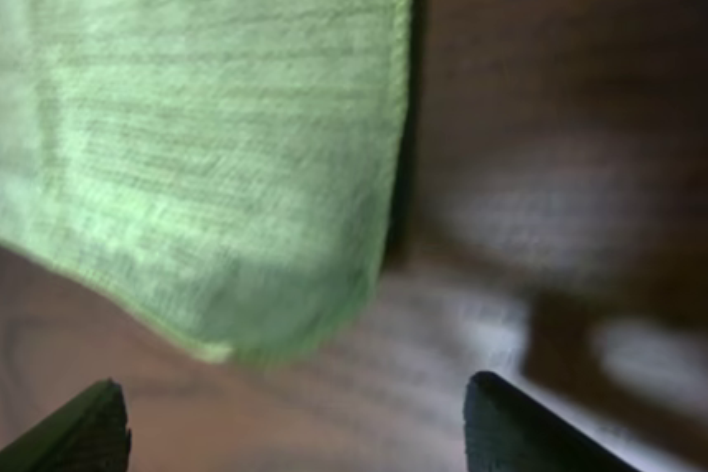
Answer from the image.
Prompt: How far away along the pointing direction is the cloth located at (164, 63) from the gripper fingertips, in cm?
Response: roughly 8 cm

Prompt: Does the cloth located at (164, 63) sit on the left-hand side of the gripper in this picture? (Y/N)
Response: Y

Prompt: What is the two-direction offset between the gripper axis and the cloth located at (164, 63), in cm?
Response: left by 3 cm, up by 5 cm

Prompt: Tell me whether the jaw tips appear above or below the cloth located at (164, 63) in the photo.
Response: below

